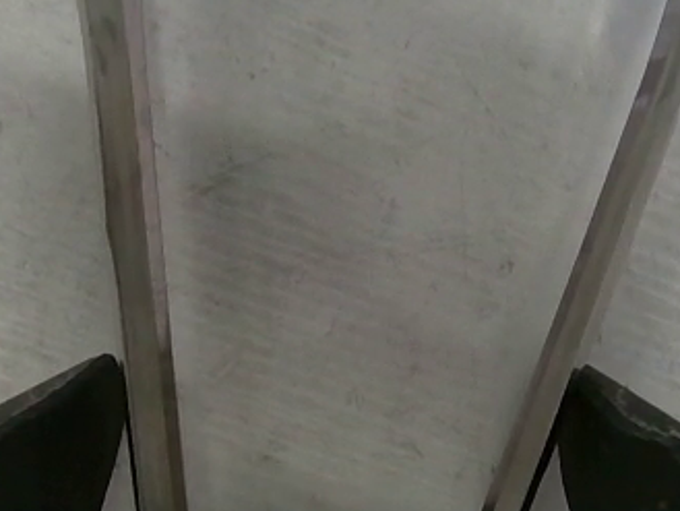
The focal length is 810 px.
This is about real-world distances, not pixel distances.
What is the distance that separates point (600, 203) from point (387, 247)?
0.040m

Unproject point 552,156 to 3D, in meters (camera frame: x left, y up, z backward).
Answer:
(-0.039, 0.018, -0.150)

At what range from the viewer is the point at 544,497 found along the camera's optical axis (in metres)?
0.149

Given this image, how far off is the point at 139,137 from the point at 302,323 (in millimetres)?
47

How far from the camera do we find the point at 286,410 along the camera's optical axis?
0.152 m

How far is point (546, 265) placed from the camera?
14.9 cm

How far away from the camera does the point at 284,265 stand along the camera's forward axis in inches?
6.00

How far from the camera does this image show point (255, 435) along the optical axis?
0.152 metres

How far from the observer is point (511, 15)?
0.151m

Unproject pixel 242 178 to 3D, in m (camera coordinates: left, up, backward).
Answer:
(0.018, 0.014, -0.153)

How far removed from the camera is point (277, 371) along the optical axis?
15.2 centimetres

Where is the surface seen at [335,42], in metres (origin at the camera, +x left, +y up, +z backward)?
(0.001, 0.039, -0.153)

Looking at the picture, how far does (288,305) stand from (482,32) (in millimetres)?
62

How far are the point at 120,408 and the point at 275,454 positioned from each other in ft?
0.099

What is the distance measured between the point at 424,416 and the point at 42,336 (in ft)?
0.243

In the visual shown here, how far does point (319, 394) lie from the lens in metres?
0.152

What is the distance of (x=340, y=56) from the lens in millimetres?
153

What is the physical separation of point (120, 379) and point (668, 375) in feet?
0.337
